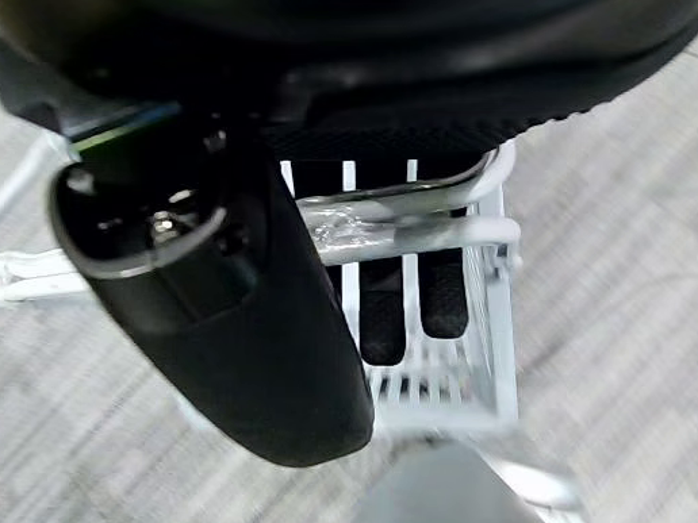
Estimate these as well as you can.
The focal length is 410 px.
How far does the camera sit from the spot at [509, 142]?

11.7 centimetres

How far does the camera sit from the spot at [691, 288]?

56.5 centimetres

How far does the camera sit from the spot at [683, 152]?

60.5 centimetres

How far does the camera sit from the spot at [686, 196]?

59.2 centimetres

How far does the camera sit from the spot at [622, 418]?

54.1 centimetres

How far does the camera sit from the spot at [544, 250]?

60.3 centimetres

